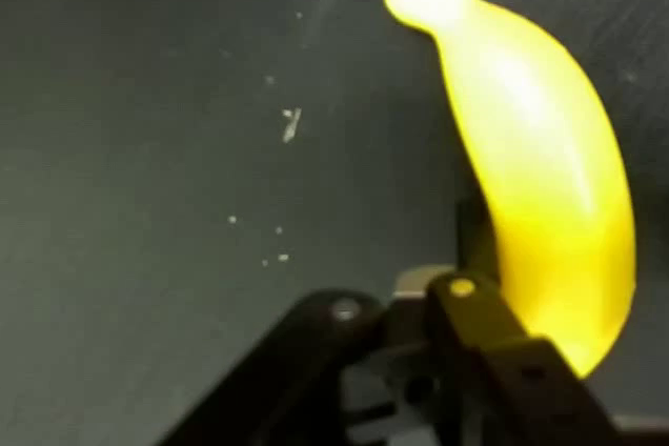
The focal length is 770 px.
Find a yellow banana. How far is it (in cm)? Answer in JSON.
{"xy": [548, 142], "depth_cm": 14.6}
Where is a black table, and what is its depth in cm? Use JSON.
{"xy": [81, 204], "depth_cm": 19.3}
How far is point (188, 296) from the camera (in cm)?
19.7
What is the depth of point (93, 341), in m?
0.20
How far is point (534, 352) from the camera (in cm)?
10.1
